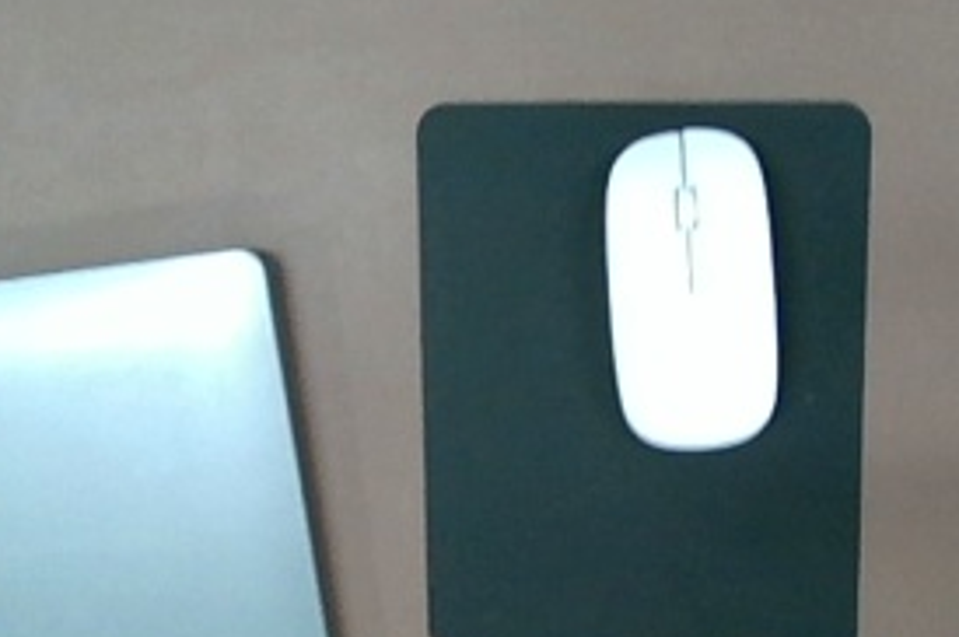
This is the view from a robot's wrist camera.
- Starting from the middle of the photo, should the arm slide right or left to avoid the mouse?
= left
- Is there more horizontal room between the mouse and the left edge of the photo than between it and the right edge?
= yes
